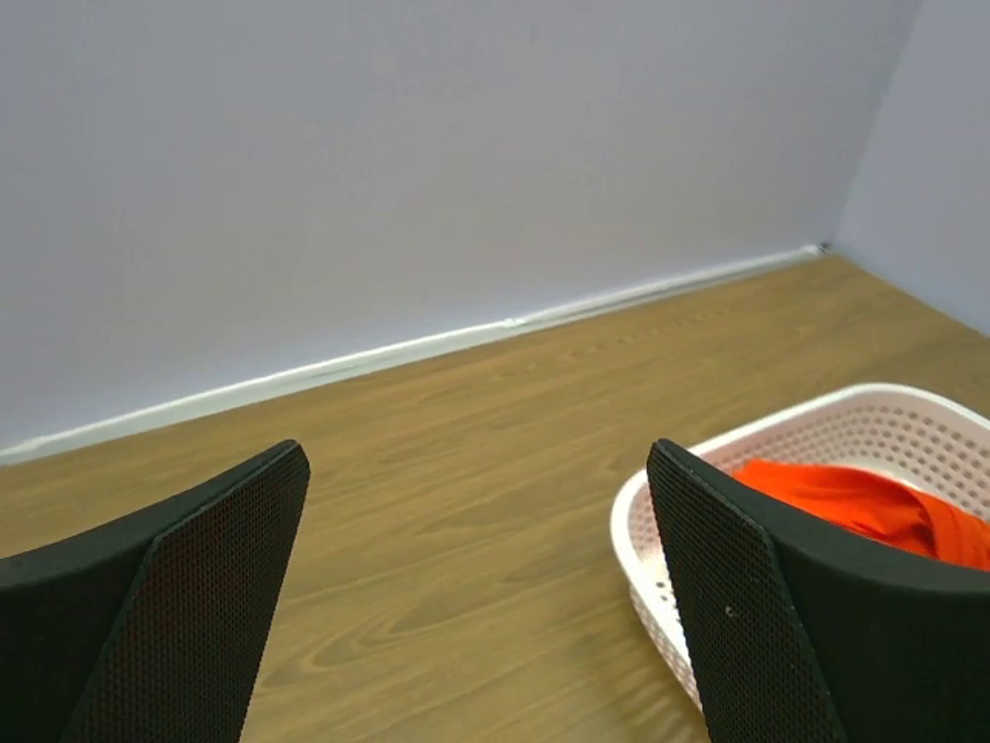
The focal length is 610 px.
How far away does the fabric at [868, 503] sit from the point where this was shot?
45.6 cm
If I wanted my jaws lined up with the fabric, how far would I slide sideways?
28.7 cm right
